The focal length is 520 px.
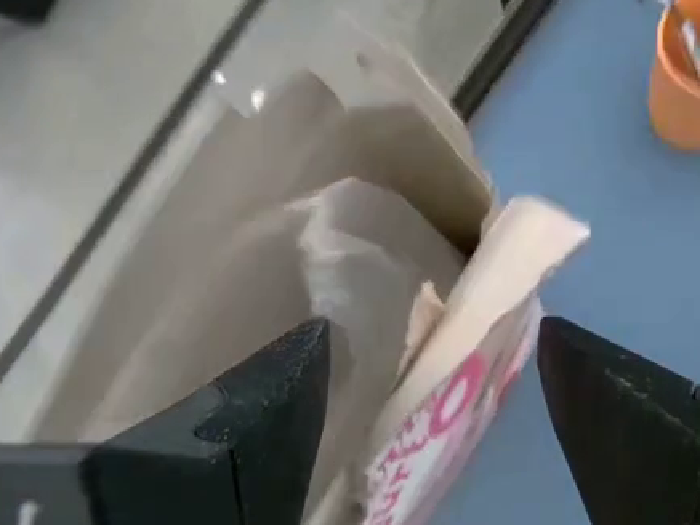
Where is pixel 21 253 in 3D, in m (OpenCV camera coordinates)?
(-1.114, -0.030, 1.845)

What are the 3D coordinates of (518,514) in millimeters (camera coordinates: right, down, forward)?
(110, 165, 330)

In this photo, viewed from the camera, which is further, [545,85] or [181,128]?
[181,128]

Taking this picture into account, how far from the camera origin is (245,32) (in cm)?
159.8

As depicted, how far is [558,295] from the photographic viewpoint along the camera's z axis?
0.355m

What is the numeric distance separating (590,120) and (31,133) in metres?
2.097

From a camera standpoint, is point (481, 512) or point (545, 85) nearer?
point (481, 512)

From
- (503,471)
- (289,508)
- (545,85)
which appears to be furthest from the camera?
(545,85)

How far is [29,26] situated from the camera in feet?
6.845

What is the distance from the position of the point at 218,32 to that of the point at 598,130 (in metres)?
1.587

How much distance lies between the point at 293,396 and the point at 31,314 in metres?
1.982

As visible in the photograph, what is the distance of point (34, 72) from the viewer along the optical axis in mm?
2019

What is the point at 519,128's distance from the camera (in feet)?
1.276

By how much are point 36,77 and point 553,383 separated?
236.7 cm

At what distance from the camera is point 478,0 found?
1.305 meters

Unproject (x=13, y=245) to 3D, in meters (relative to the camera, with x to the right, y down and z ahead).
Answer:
(-1.156, -0.058, 1.870)

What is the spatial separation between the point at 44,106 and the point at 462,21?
1540mm

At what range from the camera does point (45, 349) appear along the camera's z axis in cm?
171.3

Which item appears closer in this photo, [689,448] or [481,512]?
[689,448]

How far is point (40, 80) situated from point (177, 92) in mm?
663

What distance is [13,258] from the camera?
1.857 meters

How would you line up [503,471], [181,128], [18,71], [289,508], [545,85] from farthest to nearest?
[18,71] > [181,128] > [545,85] > [503,471] > [289,508]

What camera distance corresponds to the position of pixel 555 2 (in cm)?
39.5
